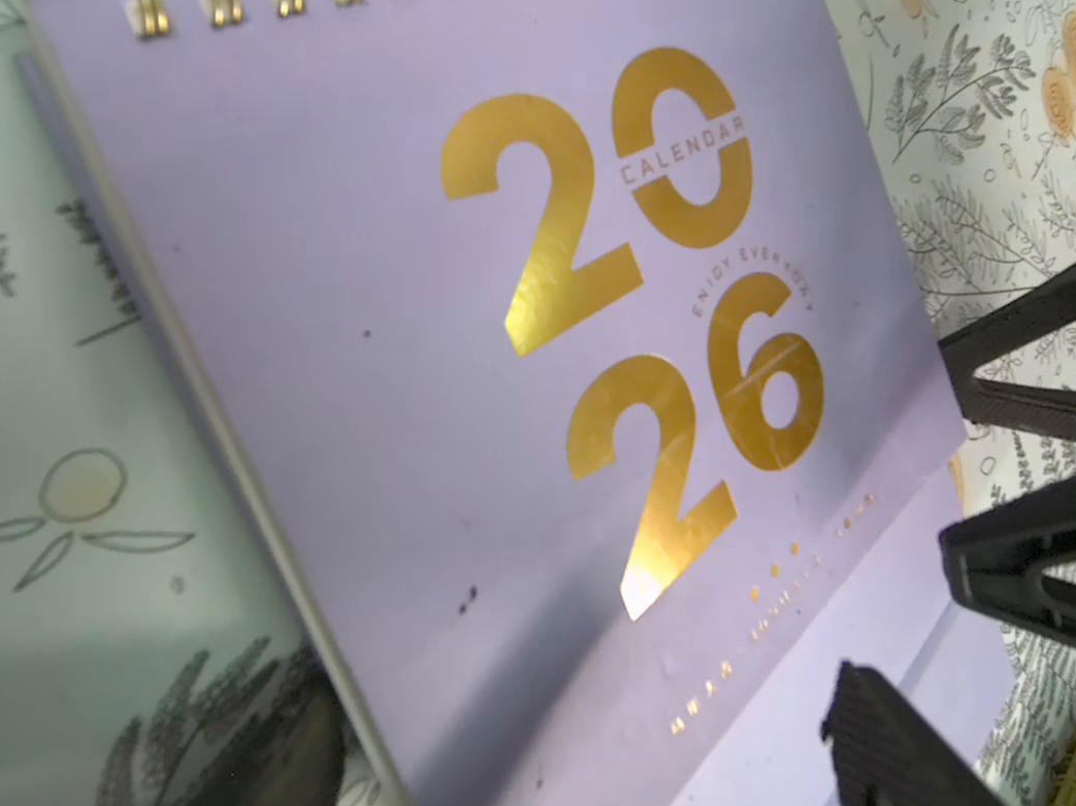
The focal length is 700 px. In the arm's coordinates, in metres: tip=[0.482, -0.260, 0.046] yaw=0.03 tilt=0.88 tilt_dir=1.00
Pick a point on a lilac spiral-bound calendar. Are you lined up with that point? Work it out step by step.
Lilac spiral-bound calendar: pixel (504, 239)
Spot straight below the gripper: (548, 684)
Error right in the image ≈ -0.011 m
Error up in the image ≈ 0.060 m
Image right, in the arm's axes = (cos(yaw), sin(yaw)) = (cos(0.03), sin(0.03)) = (1.000, 0.030)
Image up, in the arm's axes = (-sin(yaw), cos(yaw)) = (-0.030, 1.000)
Move = error right · image right + error up · image up = -0.011 · (1.000, 0.030) + 0.060 · (-0.030, 1.000) = (-0.013, 0.060) m
Target = tip + move = (0.482, -0.260) + (-0.013, 0.060) = (0.469, -0.200) m
Length of the move = √((-0.013)² + 0.060²) = 0.061 m
Lined up (within 0.02 m)? 0.061 ≥ 0.02, so no
